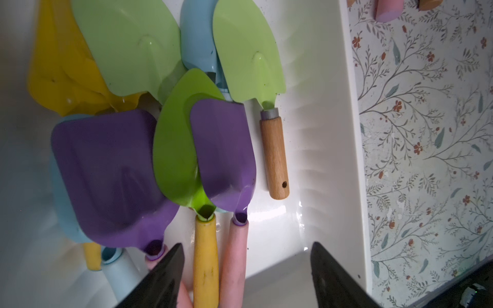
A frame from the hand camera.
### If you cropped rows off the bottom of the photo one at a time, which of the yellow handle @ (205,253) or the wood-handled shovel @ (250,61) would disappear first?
the yellow handle

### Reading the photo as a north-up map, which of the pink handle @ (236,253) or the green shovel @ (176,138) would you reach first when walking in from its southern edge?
the pink handle

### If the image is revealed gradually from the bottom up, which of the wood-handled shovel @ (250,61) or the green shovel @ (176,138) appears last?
the wood-handled shovel

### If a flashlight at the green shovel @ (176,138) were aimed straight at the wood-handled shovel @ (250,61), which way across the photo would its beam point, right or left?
right

